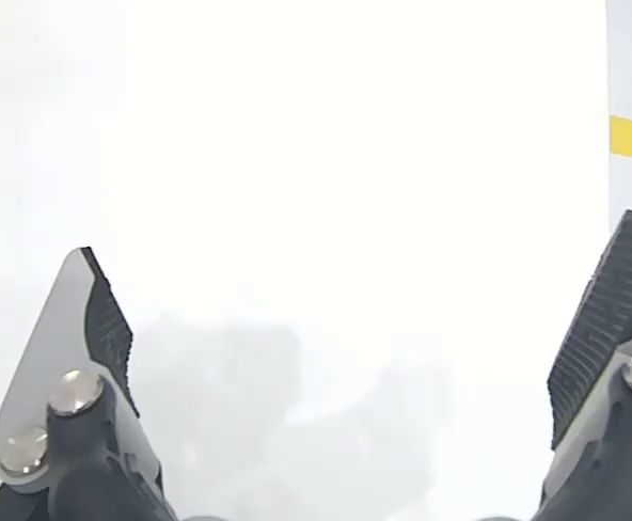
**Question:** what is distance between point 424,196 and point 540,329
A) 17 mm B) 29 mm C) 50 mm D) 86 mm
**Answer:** D

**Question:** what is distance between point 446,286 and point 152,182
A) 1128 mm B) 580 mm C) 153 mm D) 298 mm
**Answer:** C

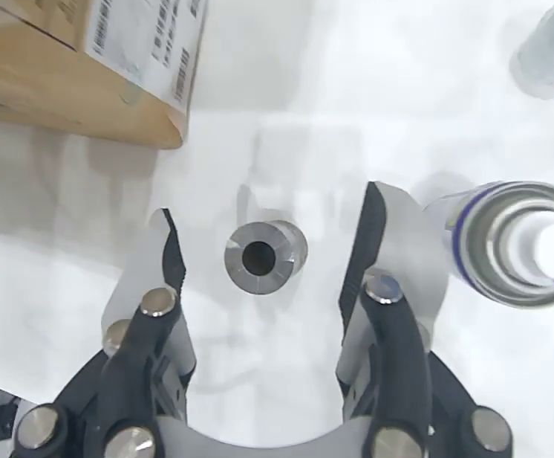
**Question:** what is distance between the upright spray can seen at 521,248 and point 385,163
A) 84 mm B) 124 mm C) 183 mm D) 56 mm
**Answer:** B

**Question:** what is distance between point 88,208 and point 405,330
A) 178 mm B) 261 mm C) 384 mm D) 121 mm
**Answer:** B

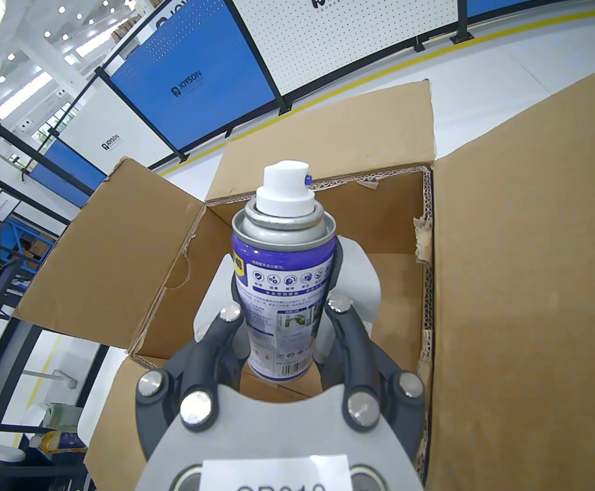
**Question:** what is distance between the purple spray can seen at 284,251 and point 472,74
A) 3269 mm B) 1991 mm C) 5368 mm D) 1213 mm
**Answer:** B

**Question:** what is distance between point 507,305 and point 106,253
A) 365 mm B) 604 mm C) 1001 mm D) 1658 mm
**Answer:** A

